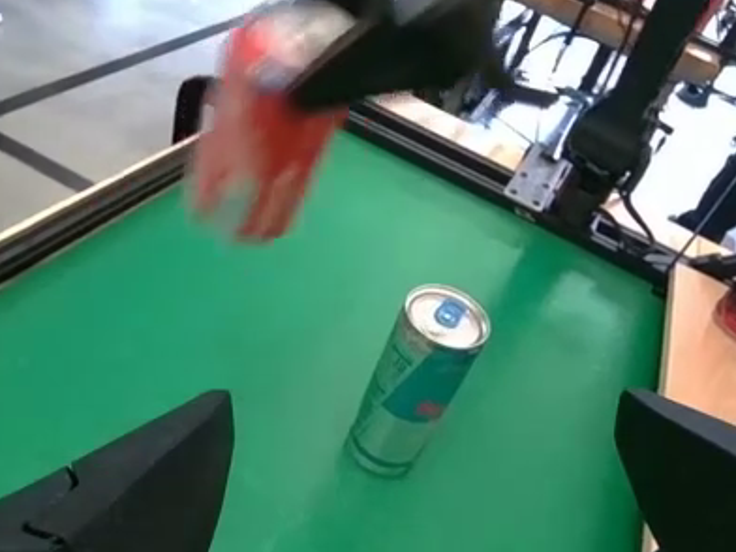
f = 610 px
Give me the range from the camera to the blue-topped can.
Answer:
around 344 mm
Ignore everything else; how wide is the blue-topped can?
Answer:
around 48 mm
